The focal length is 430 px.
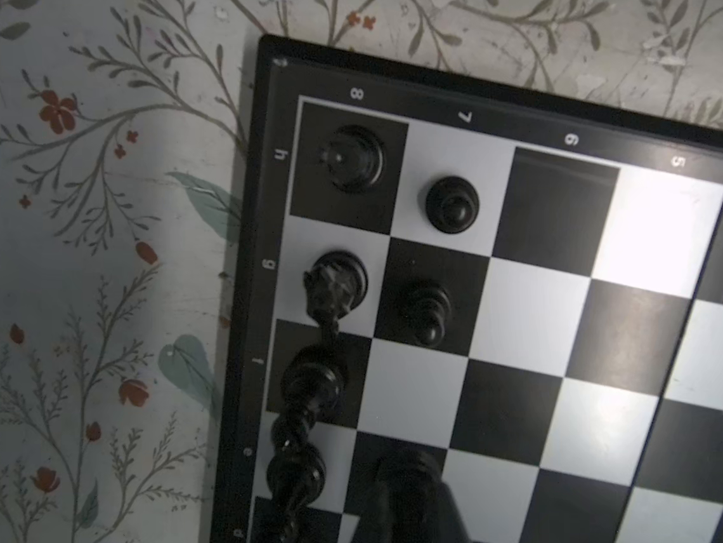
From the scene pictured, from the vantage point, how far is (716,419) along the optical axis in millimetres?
128

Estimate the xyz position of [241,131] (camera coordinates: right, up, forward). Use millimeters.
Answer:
(-39, 44, 148)

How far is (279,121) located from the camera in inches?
5.08

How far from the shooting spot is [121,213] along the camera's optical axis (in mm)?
160

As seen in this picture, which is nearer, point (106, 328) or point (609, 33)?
point (609, 33)

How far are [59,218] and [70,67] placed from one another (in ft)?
0.159

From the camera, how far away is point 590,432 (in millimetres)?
136

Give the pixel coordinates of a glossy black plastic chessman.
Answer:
(408, 464)

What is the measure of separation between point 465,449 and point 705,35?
5.73 inches

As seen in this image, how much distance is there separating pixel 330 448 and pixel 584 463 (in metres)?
0.087

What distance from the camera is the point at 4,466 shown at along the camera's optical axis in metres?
0.192

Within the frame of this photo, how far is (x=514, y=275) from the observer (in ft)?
0.422

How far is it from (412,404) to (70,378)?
133 mm

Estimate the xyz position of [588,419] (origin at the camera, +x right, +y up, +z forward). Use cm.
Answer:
(7.6, -4.6, 13.5)

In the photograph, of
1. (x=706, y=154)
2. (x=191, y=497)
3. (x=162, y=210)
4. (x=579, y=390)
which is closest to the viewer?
(x=706, y=154)

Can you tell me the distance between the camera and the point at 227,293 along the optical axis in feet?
0.530

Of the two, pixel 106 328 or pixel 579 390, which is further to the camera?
pixel 106 328

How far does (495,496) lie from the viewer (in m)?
0.146
